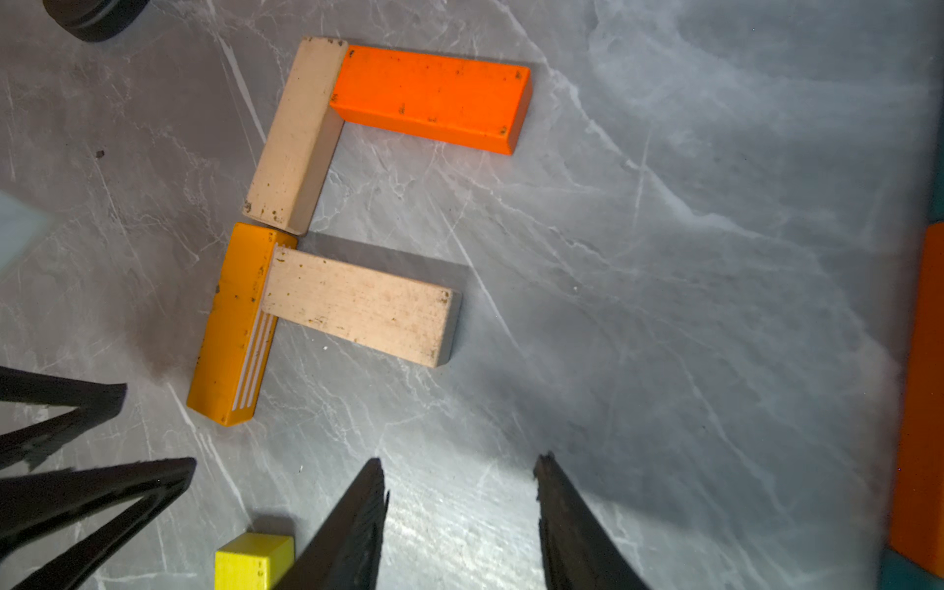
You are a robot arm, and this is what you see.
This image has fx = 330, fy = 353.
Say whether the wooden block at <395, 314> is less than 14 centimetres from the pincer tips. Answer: Yep.
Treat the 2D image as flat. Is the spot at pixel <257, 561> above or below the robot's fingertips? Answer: Below.
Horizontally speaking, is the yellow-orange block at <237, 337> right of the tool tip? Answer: Nope.
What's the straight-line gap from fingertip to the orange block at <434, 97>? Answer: 13.4 centimetres.
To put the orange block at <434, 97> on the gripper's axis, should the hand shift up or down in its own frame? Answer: Up.
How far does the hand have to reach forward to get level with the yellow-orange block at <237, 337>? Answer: 6.5 centimetres.
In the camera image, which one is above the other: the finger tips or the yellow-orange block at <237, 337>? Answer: The yellow-orange block at <237, 337>.
